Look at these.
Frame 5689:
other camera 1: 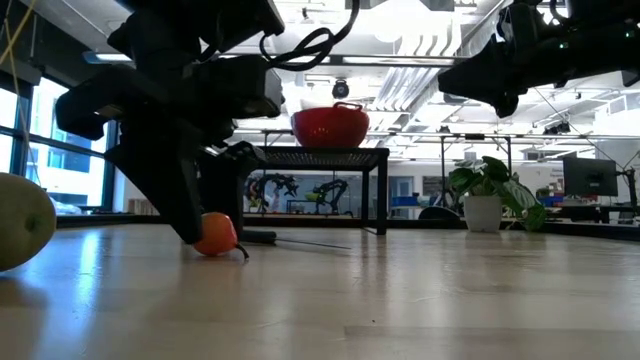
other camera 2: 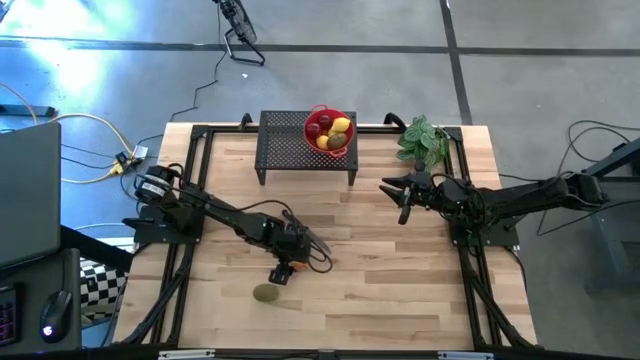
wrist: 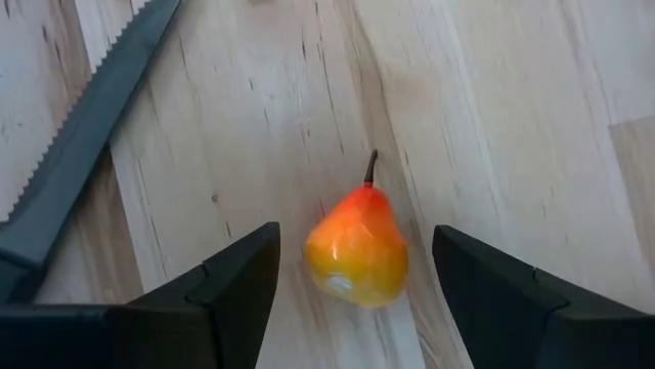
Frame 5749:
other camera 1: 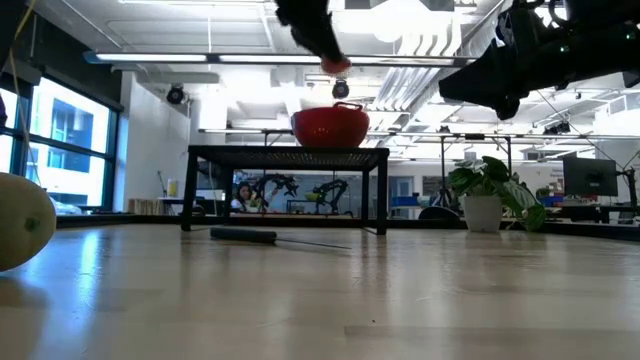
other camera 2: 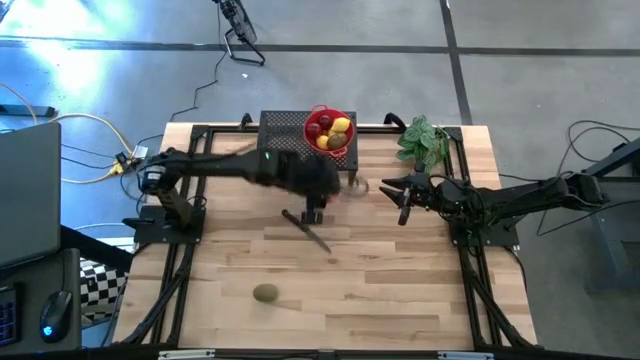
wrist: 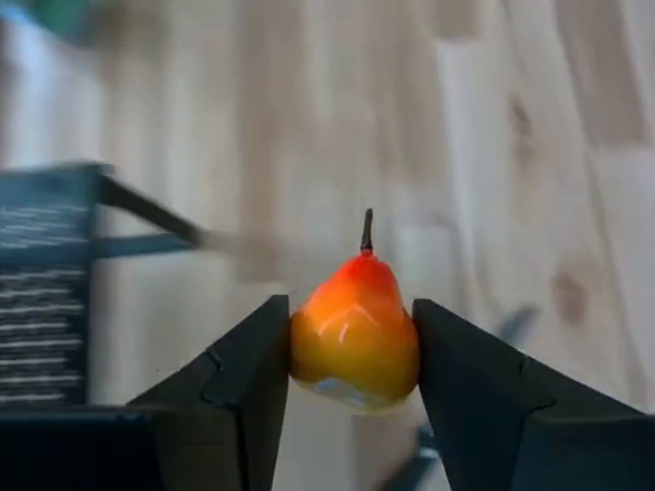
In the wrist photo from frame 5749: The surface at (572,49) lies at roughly 32.3 centimeters from the camera.
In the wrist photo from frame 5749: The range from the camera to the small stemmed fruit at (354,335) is 8.8 centimeters.
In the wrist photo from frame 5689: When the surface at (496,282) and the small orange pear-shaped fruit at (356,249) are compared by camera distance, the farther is the small orange pear-shaped fruit at (356,249).
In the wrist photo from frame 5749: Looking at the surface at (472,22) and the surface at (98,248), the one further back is the surface at (472,22).
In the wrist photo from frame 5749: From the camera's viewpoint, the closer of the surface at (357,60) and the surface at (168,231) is the surface at (168,231).
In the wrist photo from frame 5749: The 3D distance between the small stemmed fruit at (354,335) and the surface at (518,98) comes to 29.5 centimeters.
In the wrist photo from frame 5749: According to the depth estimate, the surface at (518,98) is 32.2 centimeters from the camera.
